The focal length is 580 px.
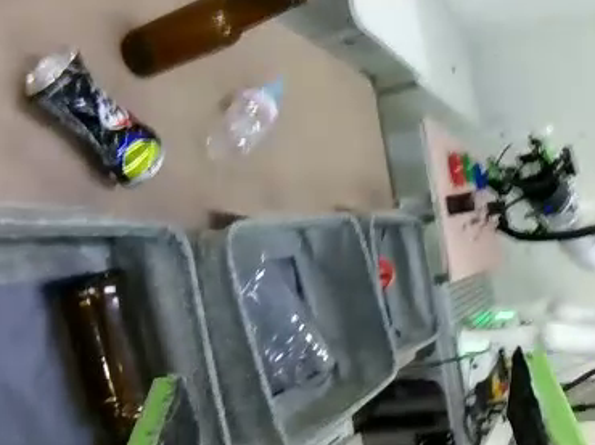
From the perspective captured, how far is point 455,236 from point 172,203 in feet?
5.586

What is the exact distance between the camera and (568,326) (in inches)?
76.76

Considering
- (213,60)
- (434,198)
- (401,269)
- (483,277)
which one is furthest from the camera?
(483,277)

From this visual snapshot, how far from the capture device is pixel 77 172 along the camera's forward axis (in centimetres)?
47.2

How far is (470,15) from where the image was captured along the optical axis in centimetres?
299.6

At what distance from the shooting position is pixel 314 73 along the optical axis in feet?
3.132

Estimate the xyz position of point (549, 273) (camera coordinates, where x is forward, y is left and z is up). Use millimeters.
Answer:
(3218, -1482, -305)

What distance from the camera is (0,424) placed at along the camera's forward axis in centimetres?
35.4

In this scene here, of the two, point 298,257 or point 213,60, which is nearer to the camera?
point 213,60

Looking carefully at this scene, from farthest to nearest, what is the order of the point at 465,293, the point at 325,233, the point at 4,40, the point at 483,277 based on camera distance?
the point at 483,277, the point at 465,293, the point at 325,233, the point at 4,40

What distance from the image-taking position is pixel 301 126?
87.6 cm

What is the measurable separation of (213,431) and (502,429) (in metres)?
2.007

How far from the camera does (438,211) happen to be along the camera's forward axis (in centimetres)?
199.3

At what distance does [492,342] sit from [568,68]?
2095mm

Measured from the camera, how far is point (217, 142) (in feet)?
2.163

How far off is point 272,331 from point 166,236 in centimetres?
24.2

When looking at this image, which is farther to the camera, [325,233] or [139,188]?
[325,233]

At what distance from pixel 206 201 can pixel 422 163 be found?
1.536 m

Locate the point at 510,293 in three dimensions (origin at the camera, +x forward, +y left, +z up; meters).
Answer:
(3.323, -1.274, -0.426)

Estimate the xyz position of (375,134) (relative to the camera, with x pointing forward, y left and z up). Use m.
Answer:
(1.170, -0.158, 0.180)

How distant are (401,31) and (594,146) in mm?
2202

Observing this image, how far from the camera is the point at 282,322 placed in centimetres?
68.2

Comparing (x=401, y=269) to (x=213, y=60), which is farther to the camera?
(x=401, y=269)
